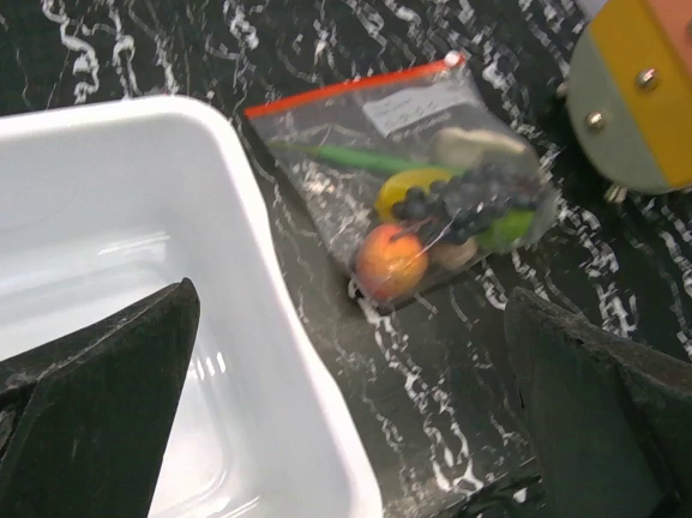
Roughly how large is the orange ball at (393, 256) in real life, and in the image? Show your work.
Real size ≈ 6.5 cm
Endpoints: (369, 294), (410, 232)
Size in pixels = √((410 - 369)² + (294 - 232)²) = 74 px
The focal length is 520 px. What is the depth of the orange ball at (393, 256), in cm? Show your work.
Distance from the camera = focal length × real size / size in pixels = 520 × 6.5 / 74 = 45.7 cm
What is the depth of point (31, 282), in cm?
40.7
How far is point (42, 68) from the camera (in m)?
0.485
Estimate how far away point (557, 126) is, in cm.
66.2
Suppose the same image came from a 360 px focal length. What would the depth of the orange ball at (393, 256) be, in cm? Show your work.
Distance from the camera = focal length × real size / size in pixels = 360 × 6.5 / 74 = 31.6 cm
